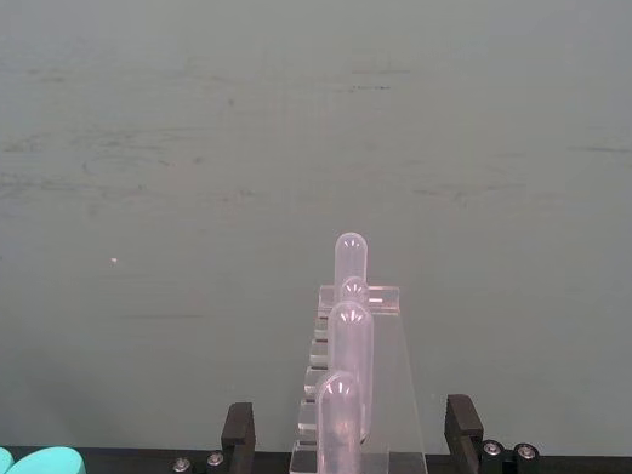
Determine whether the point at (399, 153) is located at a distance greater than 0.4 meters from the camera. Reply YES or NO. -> YES
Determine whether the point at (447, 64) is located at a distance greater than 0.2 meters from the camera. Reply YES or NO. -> YES
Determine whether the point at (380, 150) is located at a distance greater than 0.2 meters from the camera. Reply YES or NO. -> YES
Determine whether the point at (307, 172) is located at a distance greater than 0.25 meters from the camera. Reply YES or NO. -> YES
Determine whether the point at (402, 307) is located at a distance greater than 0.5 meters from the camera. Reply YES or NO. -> YES
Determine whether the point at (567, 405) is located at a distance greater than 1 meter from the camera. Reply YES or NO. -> NO
